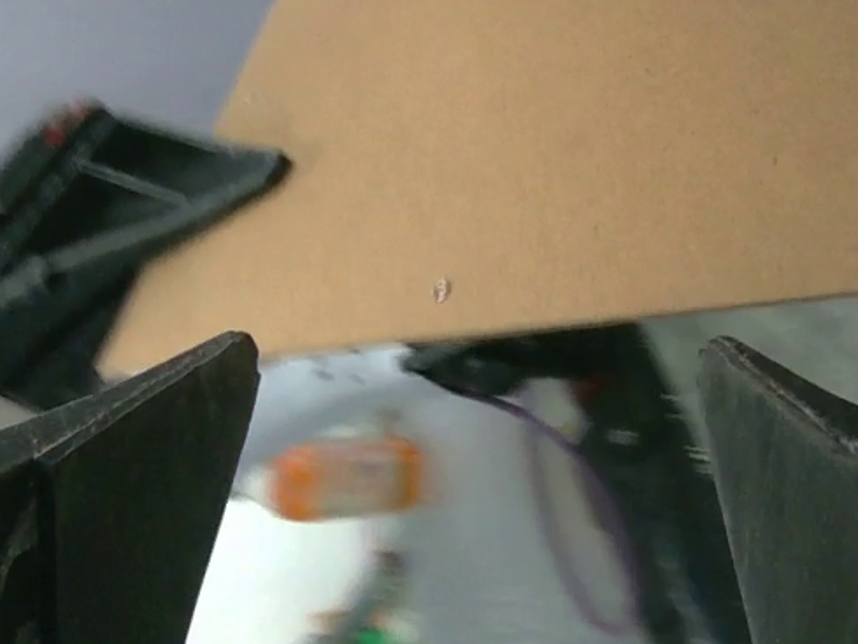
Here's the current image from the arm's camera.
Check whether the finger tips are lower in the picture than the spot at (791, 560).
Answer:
No.
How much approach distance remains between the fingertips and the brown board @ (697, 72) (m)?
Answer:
0.073 m.
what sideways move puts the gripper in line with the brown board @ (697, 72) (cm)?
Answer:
5.2 cm right.
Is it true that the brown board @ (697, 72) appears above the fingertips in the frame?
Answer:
Yes.
